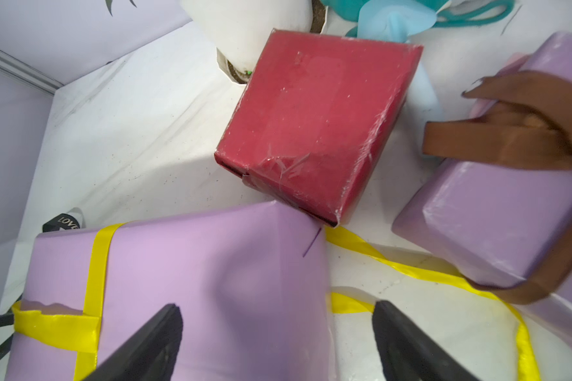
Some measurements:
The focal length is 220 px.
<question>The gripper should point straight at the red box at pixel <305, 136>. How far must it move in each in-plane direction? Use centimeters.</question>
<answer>2.4 centimeters right, 4.5 centimeters up</answer>
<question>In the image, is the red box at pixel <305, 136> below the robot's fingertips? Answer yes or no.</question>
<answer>no</answer>
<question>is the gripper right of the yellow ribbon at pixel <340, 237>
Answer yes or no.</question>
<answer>no</answer>
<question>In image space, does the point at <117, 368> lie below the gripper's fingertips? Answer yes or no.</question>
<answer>yes</answer>
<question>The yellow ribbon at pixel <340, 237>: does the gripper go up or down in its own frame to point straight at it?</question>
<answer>down</answer>
